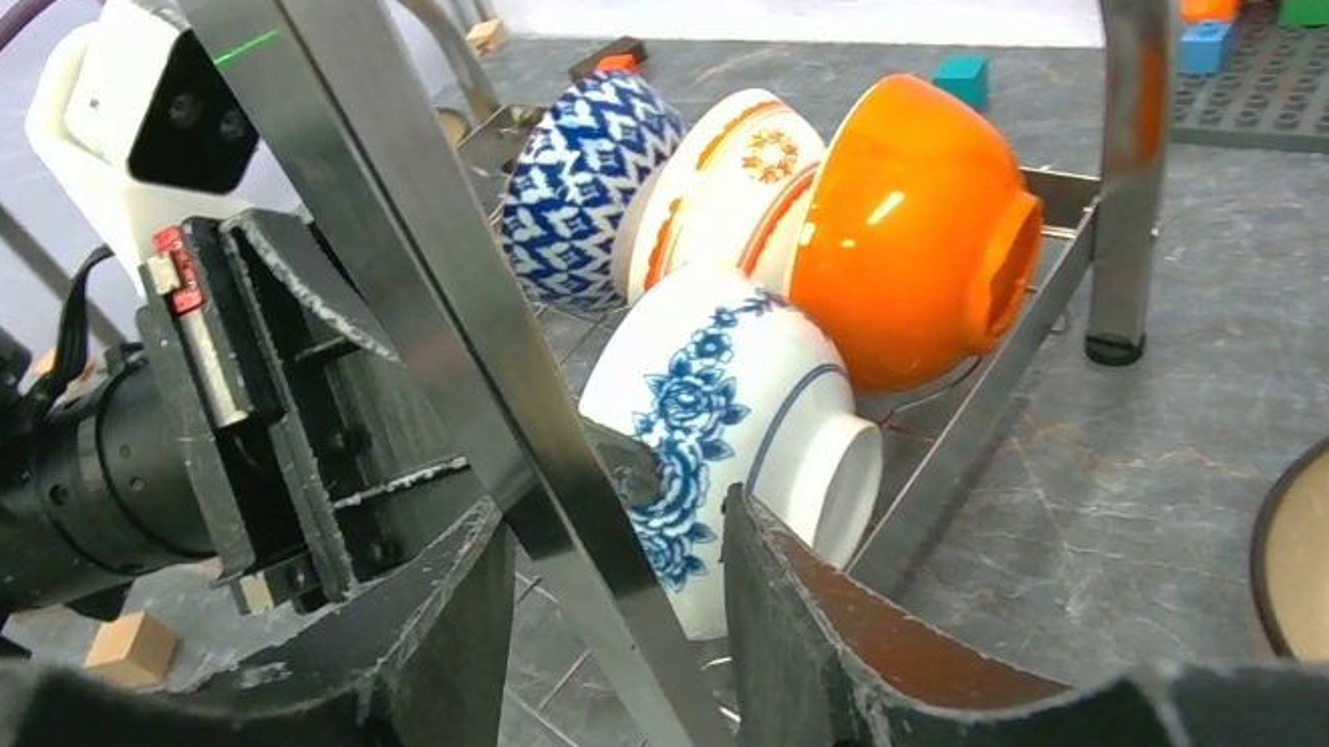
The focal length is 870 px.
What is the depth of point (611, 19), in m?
0.79
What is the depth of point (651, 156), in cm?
36.5
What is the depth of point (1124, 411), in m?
0.34
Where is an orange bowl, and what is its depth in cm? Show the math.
Position in the image: (919, 238)
Endpoints: (870, 389), (964, 106)
Size in the image = √((964 - 870)² + (389 - 106)²) = 298 px
Real size ≈ 9.7 cm
Distance = focal length · real size / size in the image = 870 · 9.7 / 298 = 28.3 cm
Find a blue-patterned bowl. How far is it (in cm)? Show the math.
Position in the image: (605, 137)
Endpoints: (543, 303), (625, 74)
Size in the image = √((625 - 543)² + (303 - 74)²) = 243 px
Real size ≈ 10.6 cm
Distance = focal length · real size / size in the image = 870 · 10.6 / 243 = 38.0 cm
